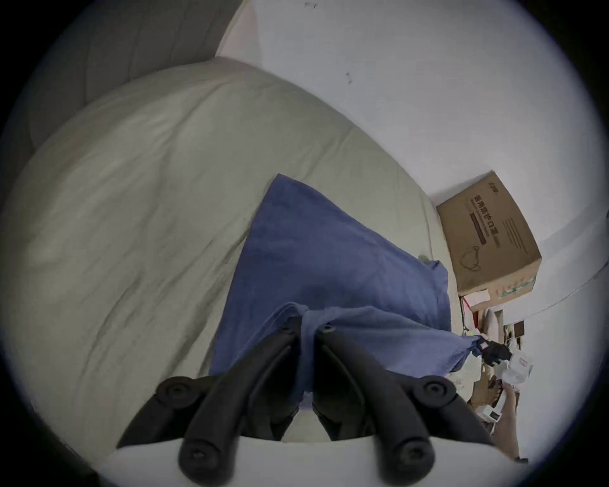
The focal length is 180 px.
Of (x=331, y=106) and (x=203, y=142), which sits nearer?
(x=203, y=142)

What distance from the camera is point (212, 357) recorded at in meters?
0.14

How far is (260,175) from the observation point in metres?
0.26

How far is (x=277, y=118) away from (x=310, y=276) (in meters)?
0.38

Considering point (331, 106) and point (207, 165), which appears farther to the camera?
point (331, 106)

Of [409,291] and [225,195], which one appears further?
[409,291]

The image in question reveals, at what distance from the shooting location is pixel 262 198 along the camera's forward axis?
0.805 feet

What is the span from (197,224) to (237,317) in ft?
0.37

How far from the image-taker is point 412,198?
0.67m

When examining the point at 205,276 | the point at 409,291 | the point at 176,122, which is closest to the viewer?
the point at 205,276

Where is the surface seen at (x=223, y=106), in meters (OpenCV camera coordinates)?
(-0.175, -0.299, 0.290)

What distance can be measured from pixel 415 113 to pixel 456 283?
33.31 inches

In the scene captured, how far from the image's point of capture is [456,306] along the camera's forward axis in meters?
0.58

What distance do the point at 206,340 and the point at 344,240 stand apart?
240mm

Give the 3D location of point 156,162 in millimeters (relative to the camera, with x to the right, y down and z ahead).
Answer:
(-202, -112, 174)

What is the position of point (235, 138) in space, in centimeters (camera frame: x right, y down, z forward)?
(-12.2, -18.5, 26.6)

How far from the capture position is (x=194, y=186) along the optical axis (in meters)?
0.20

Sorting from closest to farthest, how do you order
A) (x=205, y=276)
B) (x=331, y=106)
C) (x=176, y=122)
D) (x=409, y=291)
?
(x=205, y=276) < (x=176, y=122) < (x=409, y=291) < (x=331, y=106)

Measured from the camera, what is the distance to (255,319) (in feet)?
0.57

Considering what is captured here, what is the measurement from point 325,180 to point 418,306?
34.9cm

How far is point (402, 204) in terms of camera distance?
54.6cm

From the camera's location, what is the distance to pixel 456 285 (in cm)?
67.0

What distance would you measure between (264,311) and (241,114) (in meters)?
0.38
